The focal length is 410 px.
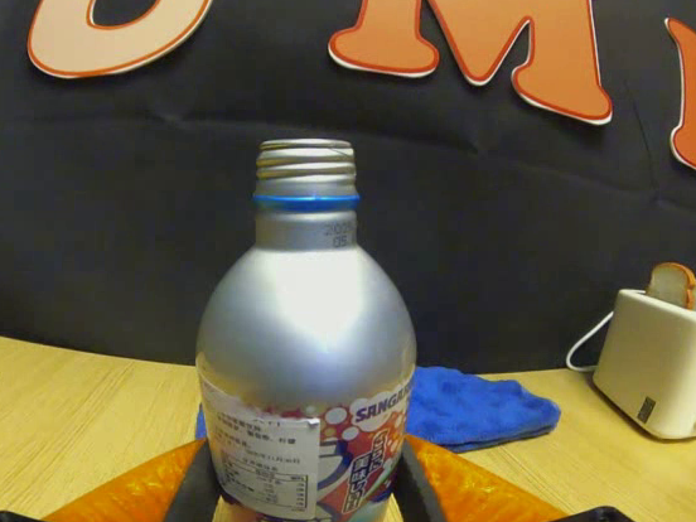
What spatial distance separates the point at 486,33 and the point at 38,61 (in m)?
0.533

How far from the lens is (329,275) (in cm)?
9.2

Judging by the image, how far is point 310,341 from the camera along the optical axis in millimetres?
84

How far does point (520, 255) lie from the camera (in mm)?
467

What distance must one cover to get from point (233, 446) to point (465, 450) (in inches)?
11.82

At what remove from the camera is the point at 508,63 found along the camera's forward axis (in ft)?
1.291

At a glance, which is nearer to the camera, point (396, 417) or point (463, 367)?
point (396, 417)

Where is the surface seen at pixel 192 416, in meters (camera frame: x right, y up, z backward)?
(-0.141, -0.165, -0.329)

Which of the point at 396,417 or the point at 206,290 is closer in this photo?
the point at 396,417

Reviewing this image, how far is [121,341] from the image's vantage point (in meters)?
0.410

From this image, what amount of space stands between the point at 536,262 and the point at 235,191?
1.228ft

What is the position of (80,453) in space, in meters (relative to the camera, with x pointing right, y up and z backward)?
(-0.203, -0.171, -0.228)

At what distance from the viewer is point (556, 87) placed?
409 mm

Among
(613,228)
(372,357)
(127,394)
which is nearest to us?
(372,357)

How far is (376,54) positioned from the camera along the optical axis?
0.372 metres

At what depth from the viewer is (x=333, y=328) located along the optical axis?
0.087 meters

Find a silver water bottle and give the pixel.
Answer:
[305, 337]
